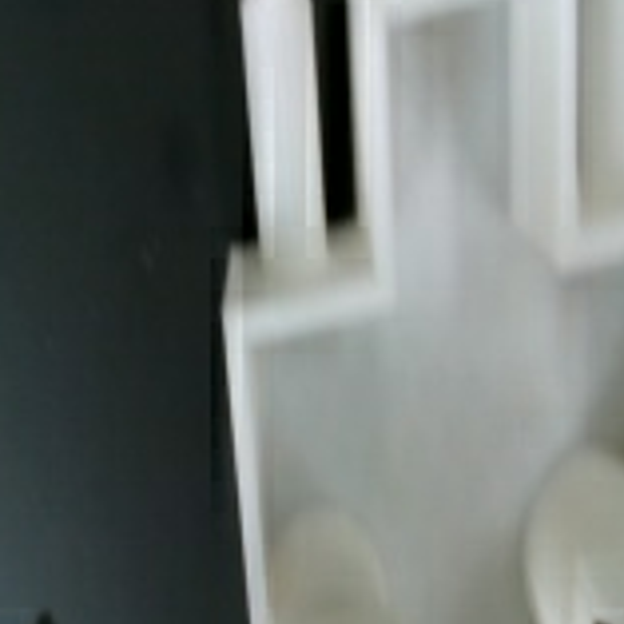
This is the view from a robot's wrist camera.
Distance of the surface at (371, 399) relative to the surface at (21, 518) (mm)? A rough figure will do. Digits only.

92

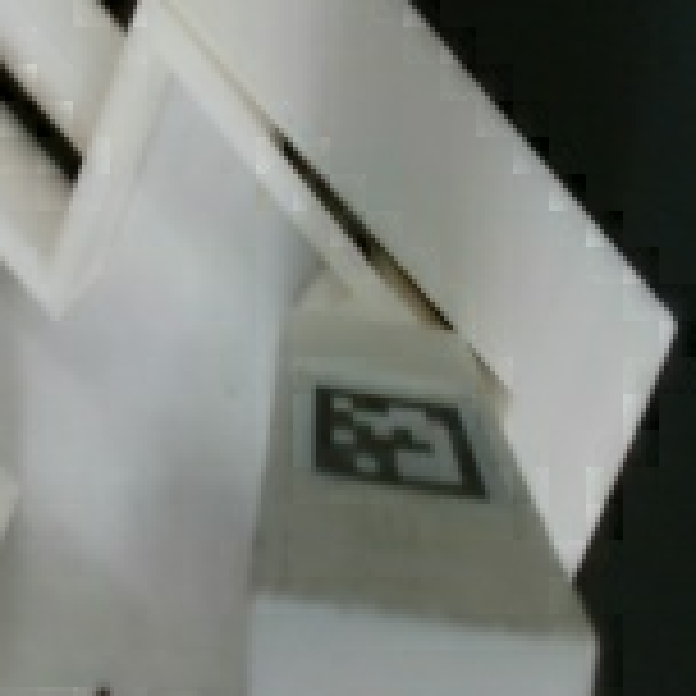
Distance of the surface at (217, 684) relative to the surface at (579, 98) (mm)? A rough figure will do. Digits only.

104

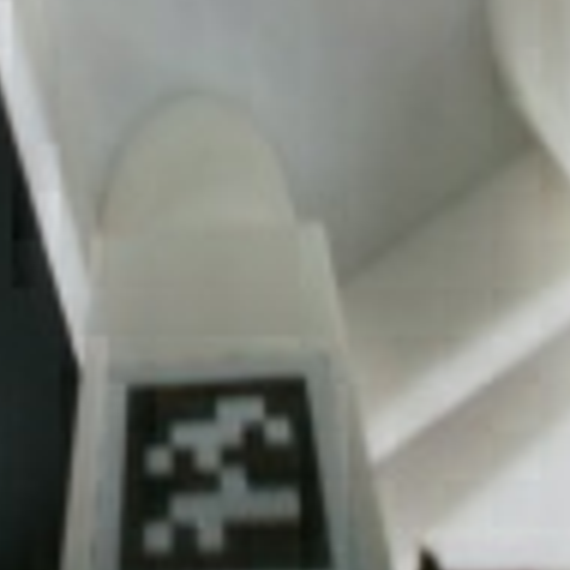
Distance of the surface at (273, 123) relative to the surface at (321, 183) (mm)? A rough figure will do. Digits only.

10

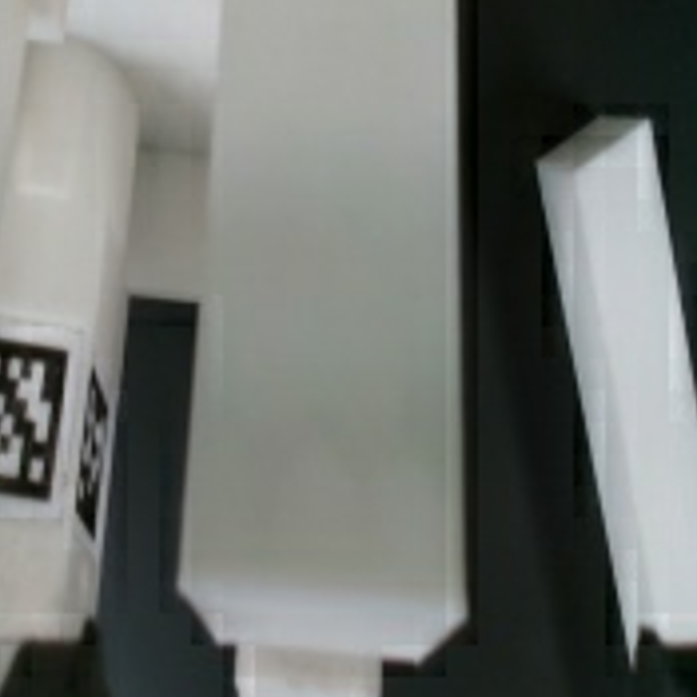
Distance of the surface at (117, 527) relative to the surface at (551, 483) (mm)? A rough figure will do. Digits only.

141

